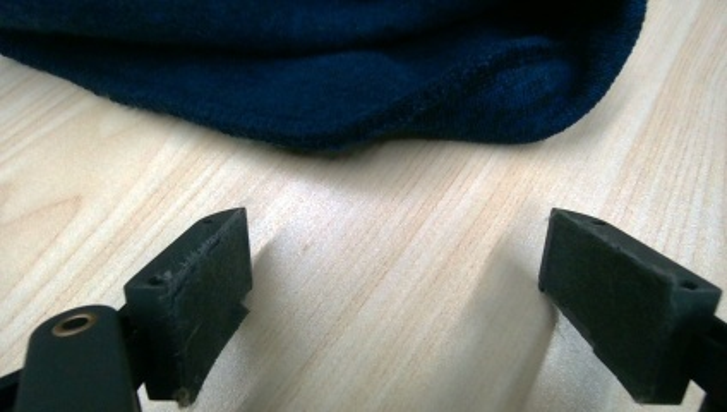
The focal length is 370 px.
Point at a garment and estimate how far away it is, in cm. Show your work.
Position in the image: (343, 69)
Edges: (60, 75), (616, 75)
Size in pixels = 616 − 60 = 556 px
Physical size ≈ 18.3 cm
Depth = focal length × physical size ÷ size in pixels = 370 × 18.3 ÷ 556 = 12.2 cm
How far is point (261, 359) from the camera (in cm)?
9.7
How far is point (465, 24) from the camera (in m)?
0.131
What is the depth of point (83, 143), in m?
0.121
